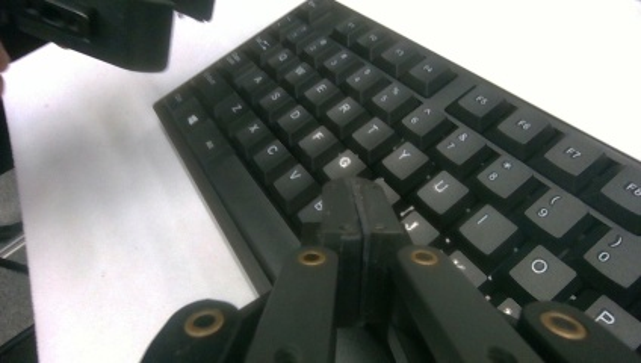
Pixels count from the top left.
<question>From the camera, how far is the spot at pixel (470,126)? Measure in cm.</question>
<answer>Approximately 13.2 cm</answer>
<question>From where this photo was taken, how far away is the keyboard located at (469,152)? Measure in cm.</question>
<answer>Approximately 12.1 cm</answer>
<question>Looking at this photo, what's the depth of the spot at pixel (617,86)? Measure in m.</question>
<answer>Approximately 0.148 m</answer>
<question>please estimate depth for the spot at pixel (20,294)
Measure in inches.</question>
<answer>Approximately 37.3 in</answer>
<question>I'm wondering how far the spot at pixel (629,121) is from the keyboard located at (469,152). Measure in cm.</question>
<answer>Approximately 7.9 cm</answer>
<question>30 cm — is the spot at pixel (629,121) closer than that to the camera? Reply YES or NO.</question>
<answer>YES</answer>
